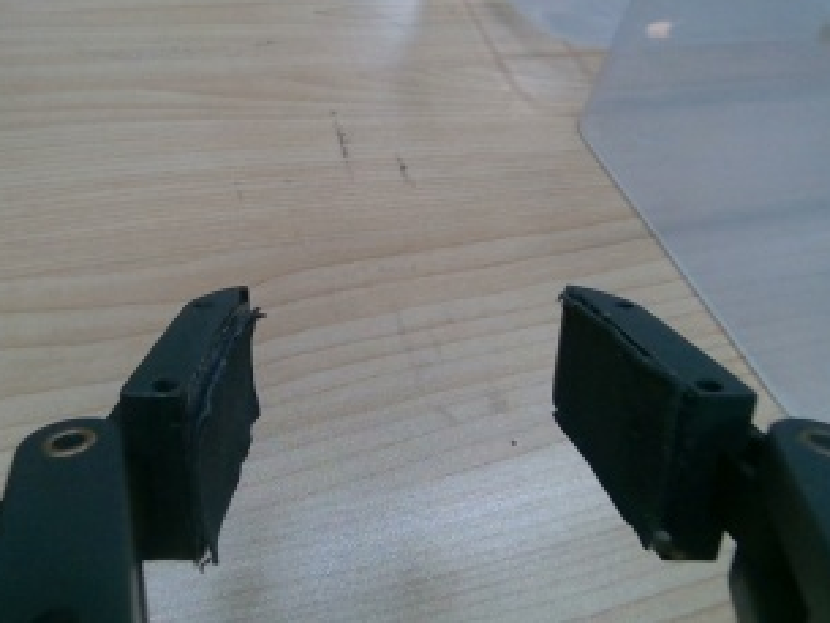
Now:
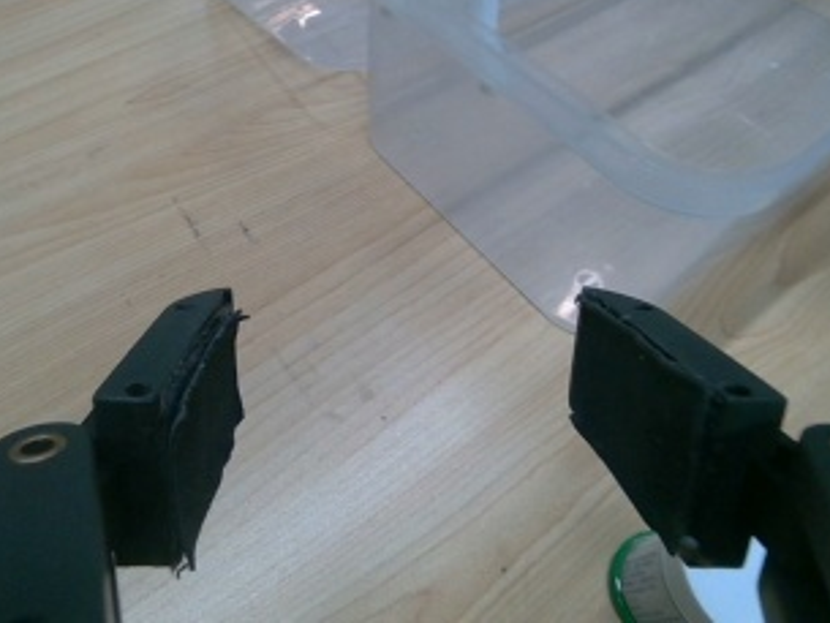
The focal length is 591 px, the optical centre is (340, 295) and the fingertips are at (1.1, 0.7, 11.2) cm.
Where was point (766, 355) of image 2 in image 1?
out of view
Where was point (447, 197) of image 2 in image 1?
[663, 214]
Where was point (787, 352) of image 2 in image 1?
out of view
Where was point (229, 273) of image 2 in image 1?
[369, 205]
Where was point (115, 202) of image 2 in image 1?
[267, 94]
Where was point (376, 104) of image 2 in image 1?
[599, 95]
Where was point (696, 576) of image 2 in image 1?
out of view
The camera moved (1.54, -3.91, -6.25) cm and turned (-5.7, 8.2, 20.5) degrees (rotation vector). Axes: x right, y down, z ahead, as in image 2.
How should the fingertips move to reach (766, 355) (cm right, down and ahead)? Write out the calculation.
Same point in image 1: out of view, so can't triangulate
Depth by eye ~ 24.7 cm
Right of the camera ~ 18.0 cm
Down from the camera ~ 2.5 cm
Offset = (right, down, depth) - fingertips = (18.0, 2.5, 24.7) - (1.1, 0.7, 11.2) = (16.9, 1.8, 13.5) cm
Is that point where the fingertips would close? no
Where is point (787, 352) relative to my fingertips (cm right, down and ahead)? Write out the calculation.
Same point in image 1: out of view, so can't triangulate
Depth by eye ~ 24.8 cm
Right of the camera ~ 19.0 cm
Down from the camera ~ 2.4 cm
Offset = (right, down, depth) - fingertips = (19.0, 2.4, 24.8) - (1.1, 0.7, 11.2) = (17.9, 1.7, 13.6) cm
Is that point where the fingertips would close? no
